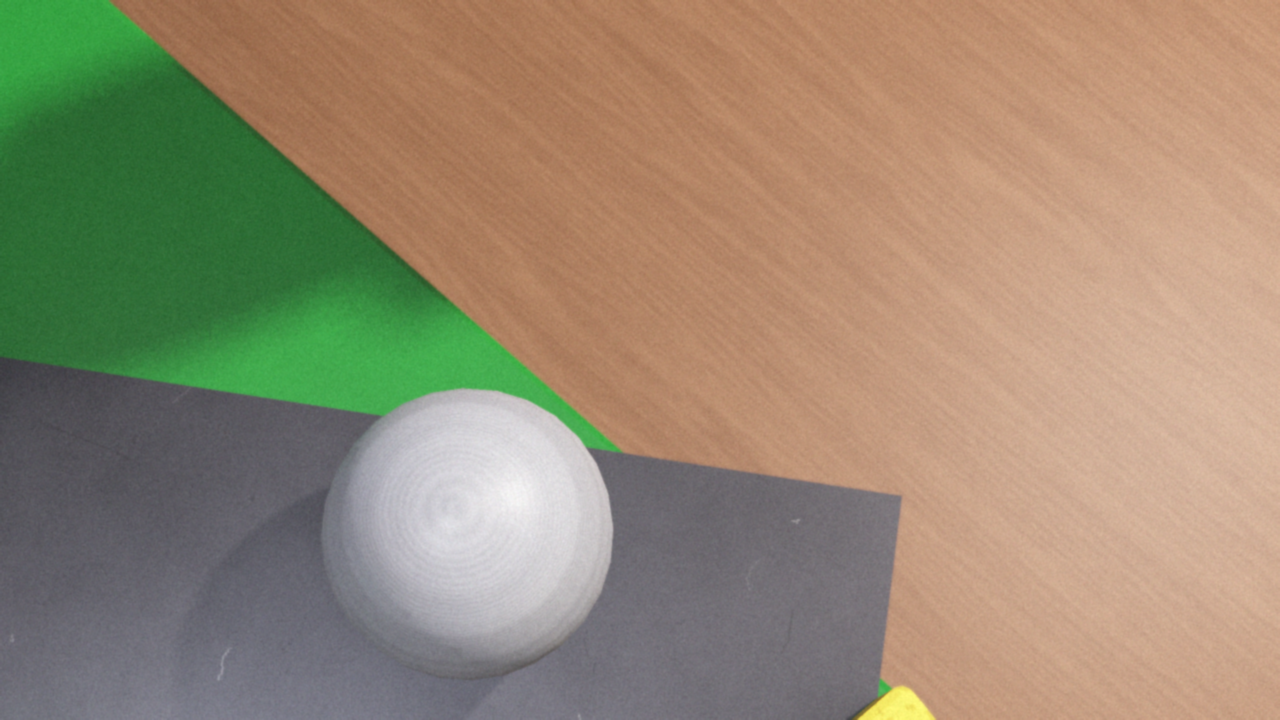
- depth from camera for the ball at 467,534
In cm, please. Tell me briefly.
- The camera is separated from the ball at 467,534 by 38.6 cm.
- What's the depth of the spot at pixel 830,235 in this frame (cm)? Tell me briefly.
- The range from the camera to the spot at pixel 830,235 is 116.0 cm.
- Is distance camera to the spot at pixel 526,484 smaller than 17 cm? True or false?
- false
